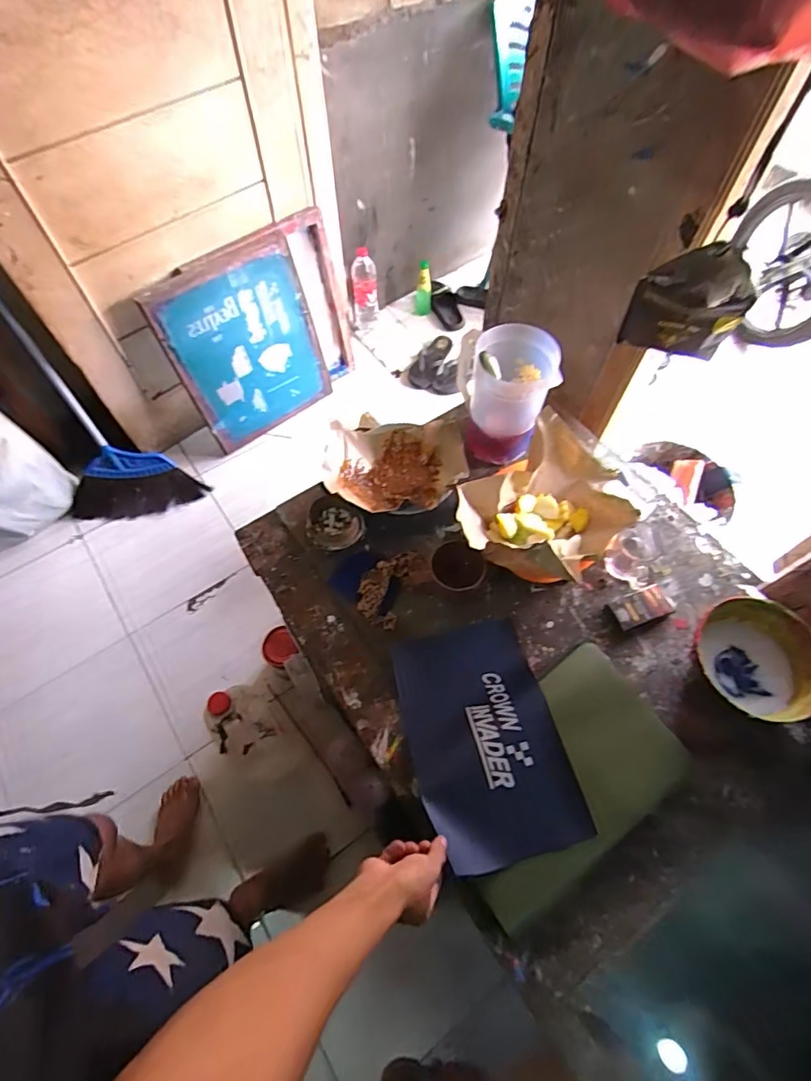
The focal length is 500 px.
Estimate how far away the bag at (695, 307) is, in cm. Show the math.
Edge pixels: (630, 300), (756, 300)
True size ≈ 16.5 cm
Apparent size = 756 − 630 = 126 px
Depth = focal length × true size ÷ apparent size = 500 × 16.5 ÷ 126 = 65.5 cm
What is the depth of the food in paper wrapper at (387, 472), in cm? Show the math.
Edge pixels: (323, 469), (468, 465)
True size ≈ 25.6 cm
Apparent size = √((468 − 323)² + (469 − 465)²) = 145 px
Depth = focal length × true size ÷ apparent size = 500 × 25.6 ÷ 145 = 88.3 cm
